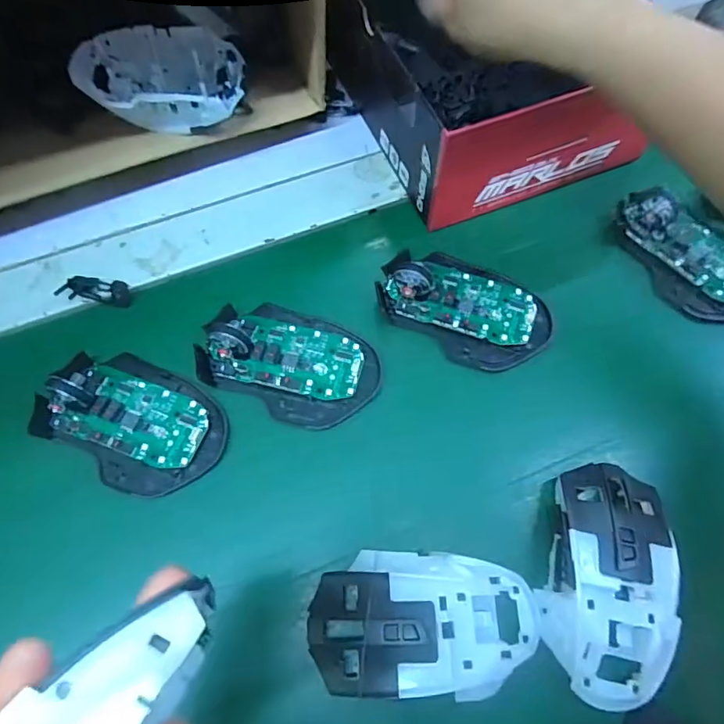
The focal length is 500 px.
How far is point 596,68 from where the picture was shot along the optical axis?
247 mm

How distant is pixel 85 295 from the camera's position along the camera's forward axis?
13.66 inches

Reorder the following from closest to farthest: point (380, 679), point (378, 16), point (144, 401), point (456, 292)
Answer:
1. point (380, 679)
2. point (144, 401)
3. point (456, 292)
4. point (378, 16)

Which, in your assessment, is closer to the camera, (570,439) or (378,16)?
(570,439)

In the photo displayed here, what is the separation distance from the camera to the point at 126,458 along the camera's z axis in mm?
299

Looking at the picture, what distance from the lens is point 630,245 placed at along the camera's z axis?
0.36 m

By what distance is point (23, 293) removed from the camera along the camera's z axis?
352 mm

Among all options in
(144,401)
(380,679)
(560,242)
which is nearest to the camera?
(380,679)

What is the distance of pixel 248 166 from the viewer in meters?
0.40

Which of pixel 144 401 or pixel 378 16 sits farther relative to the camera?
pixel 378 16

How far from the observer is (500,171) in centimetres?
34.4

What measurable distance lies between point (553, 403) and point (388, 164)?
8.92 inches

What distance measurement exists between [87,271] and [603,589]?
376mm

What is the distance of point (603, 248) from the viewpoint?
37.0 centimetres

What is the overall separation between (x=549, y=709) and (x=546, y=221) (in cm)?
32.3

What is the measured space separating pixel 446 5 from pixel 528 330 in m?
0.20

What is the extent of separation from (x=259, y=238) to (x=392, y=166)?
123 millimetres

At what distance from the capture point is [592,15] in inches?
9.27

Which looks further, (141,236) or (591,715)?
(141,236)

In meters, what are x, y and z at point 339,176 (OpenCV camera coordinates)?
(-0.018, -0.148, 0.398)

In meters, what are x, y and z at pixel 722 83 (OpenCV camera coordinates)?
(0.162, -0.126, 0.226)

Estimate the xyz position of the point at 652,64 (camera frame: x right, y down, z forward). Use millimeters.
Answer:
(135, -138, 233)

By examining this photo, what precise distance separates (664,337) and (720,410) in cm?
6.0
